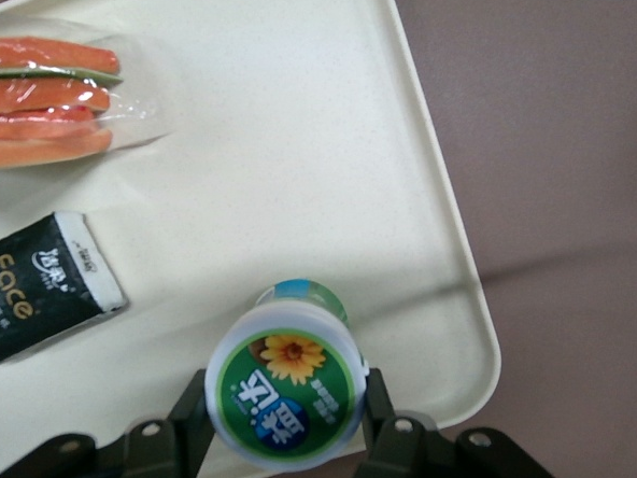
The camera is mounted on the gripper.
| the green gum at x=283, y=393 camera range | 13.8 centimeters. |
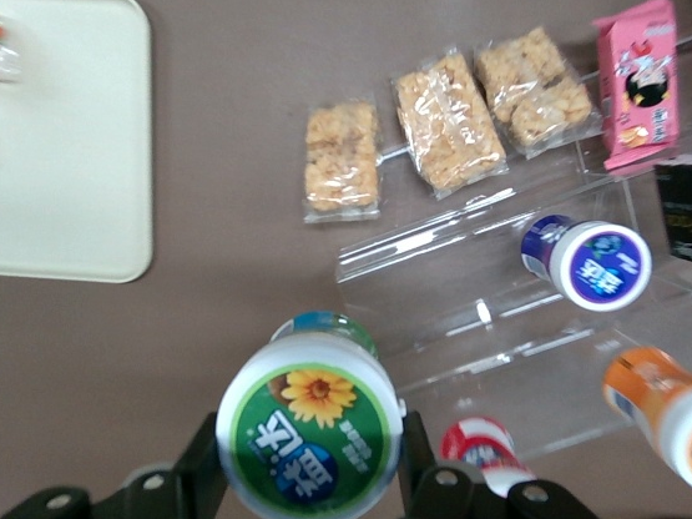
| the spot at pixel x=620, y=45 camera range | 36.8 centimeters. |
